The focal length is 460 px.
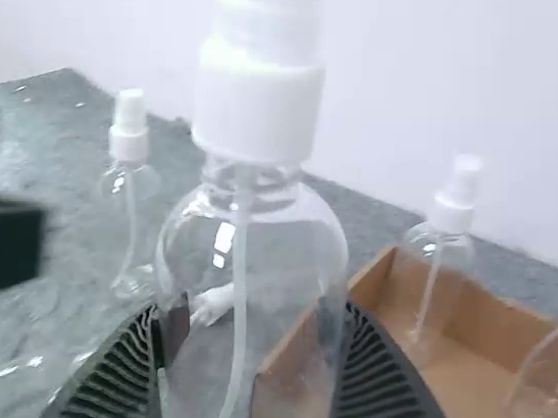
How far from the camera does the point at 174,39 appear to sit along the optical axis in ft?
1.964

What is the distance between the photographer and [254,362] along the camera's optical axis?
102 millimetres

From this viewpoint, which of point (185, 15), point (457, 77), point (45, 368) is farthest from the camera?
point (185, 15)

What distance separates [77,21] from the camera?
0.685 metres

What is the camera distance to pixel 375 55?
0.442m

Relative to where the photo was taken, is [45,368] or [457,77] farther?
[457,77]

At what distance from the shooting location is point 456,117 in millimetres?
426

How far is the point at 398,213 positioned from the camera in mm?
494

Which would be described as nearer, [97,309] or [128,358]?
[128,358]

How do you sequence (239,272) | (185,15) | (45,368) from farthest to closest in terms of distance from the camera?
(185,15) → (45,368) → (239,272)

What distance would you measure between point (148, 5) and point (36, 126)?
0.209 m

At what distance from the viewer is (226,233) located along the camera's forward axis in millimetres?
94

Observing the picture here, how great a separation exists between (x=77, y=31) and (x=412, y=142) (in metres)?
0.535

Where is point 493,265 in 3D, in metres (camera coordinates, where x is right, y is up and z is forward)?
(0.201, -0.053, 0.435)

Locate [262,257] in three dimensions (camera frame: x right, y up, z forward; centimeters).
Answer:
(-0.3, -1.0, 9.5)

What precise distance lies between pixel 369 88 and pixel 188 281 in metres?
0.398

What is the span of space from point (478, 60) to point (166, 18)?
383 mm

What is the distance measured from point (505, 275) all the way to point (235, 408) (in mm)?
383

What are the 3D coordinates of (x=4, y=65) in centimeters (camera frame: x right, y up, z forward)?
(-50.3, 26.3, 84.2)

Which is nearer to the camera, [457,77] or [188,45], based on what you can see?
[457,77]

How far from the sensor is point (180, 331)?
10.3 cm

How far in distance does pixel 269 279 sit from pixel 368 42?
39.4cm

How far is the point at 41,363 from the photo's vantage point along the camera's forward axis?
0.931 feet
